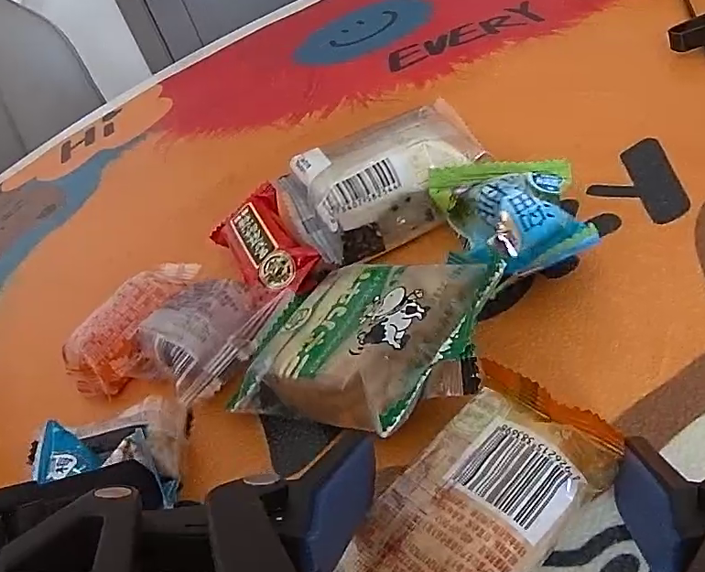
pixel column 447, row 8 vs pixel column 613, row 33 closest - Pixel column 613, row 33
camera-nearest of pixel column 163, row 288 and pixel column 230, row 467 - Pixel column 230, row 467
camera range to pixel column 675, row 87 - 10.3 inches
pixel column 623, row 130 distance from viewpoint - 9.9 inches
